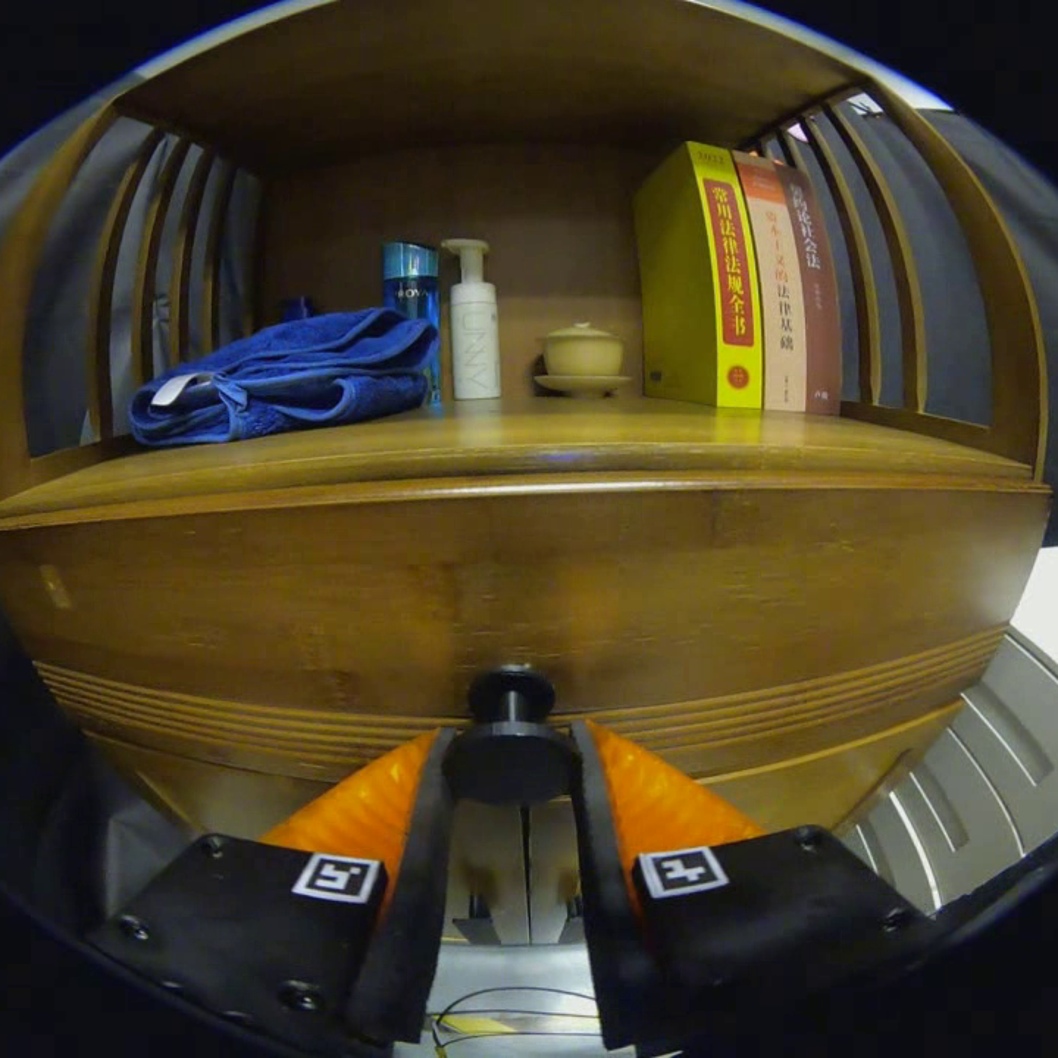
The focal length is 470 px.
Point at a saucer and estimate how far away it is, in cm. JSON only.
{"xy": [576, 384], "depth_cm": 41.3}
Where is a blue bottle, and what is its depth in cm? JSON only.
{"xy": [406, 259], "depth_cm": 38.4}
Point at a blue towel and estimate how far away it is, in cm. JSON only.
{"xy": [328, 369], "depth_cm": 22.2}
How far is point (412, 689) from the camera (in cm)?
14.5
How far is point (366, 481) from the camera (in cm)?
12.8
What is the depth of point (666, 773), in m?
0.10
